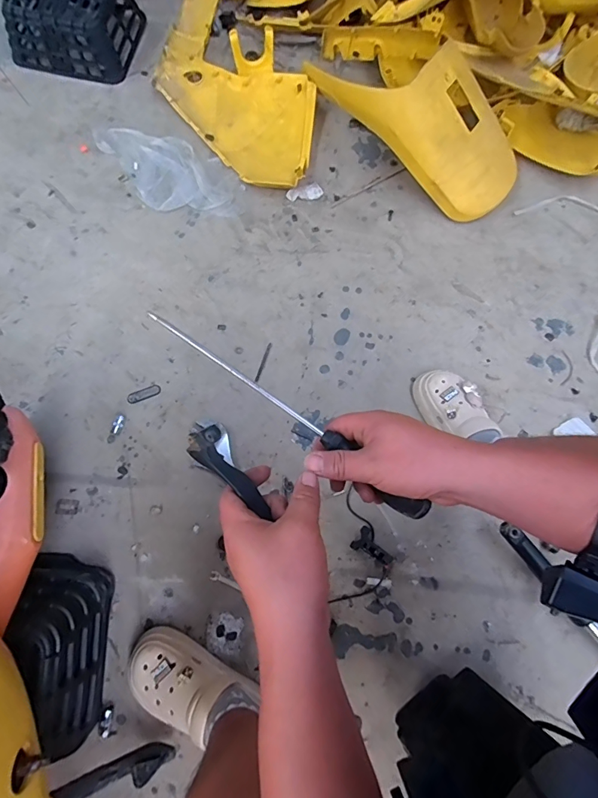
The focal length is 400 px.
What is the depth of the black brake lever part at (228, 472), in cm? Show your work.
Opposite edges: (201, 428), (261, 519)
True size ≈ 9.1 cm
Size in the image = √((261 − 201)² + (519 − 428)²) = 109 px
Distance from the camera = focal length × true size ÷ size in the image = 400 × 9.1 ÷ 109 = 33.4 cm
